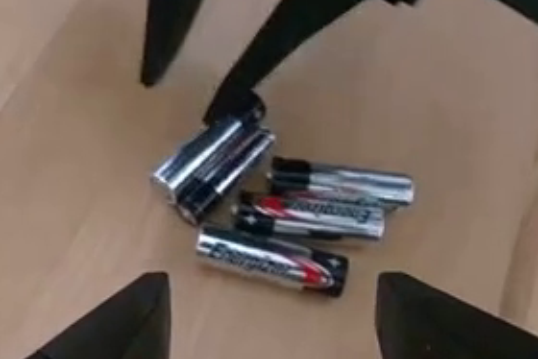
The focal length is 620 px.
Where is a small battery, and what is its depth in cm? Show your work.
Position in the image: (344, 183)
Edge pixels: (269, 174), (414, 193)
Apparent size = sqrt((414 - 269)^2 + (193 - 174)^2) = 146 px
Physical size: about 5.1 cm
Distance = focal length * physical size / apparent size = 620 * 5.1 / 146 = 21.7 cm
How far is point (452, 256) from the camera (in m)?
0.221
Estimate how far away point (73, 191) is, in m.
0.216
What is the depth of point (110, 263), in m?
0.207
